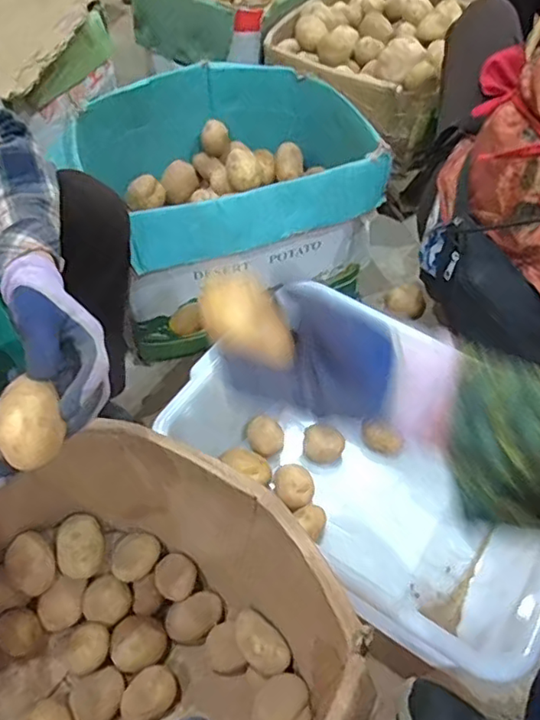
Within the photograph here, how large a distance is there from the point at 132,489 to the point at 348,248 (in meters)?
0.54

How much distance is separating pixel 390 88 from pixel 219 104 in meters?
0.34

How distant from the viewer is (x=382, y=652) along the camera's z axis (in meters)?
0.74

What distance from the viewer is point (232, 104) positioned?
43.40 inches

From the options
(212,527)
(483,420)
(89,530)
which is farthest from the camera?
(89,530)

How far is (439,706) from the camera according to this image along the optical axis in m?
0.65

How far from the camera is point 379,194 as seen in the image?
0.88m

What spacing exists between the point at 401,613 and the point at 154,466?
0.31 metres

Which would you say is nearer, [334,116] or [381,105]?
[334,116]

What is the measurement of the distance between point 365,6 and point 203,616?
1323mm

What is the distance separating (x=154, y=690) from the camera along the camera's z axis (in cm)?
67.2

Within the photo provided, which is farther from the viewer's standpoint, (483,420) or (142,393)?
(142,393)

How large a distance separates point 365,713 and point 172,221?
2.018ft

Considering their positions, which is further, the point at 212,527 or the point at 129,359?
the point at 129,359

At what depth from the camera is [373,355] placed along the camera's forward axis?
36.1 centimetres

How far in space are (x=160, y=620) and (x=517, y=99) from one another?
794 millimetres

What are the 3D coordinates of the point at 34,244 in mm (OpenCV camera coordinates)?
(-221, -108, 531)

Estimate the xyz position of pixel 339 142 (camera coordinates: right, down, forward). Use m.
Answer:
(0.132, -0.411, 1.070)

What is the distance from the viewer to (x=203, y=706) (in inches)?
27.40

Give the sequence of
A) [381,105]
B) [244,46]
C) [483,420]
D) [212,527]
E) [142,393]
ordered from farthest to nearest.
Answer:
[244,46] → [381,105] → [142,393] → [212,527] → [483,420]

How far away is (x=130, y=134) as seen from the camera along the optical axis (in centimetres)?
104.7

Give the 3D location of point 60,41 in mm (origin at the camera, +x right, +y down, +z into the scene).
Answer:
(-386, -585, 1040)

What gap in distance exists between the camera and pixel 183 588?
0.72 m
